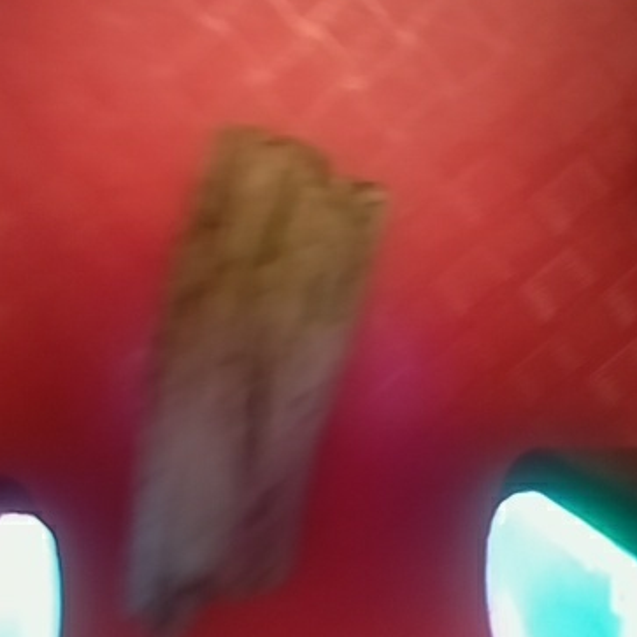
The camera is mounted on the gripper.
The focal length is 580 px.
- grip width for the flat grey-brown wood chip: 2.3 cm
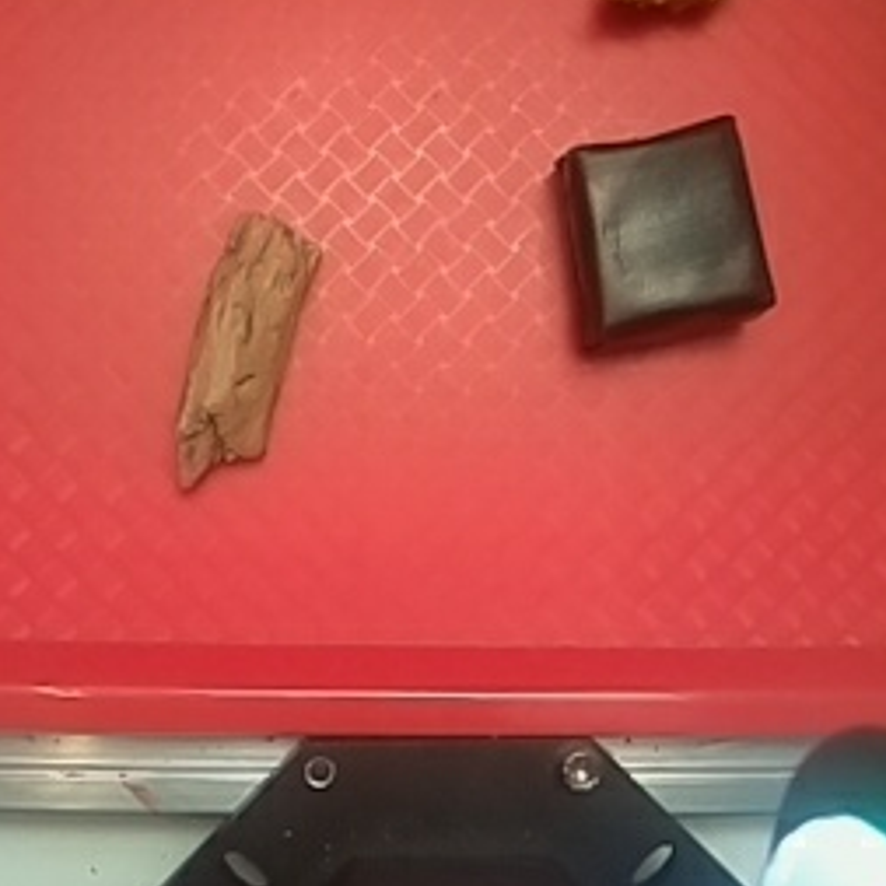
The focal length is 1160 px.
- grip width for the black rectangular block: 4.2 cm
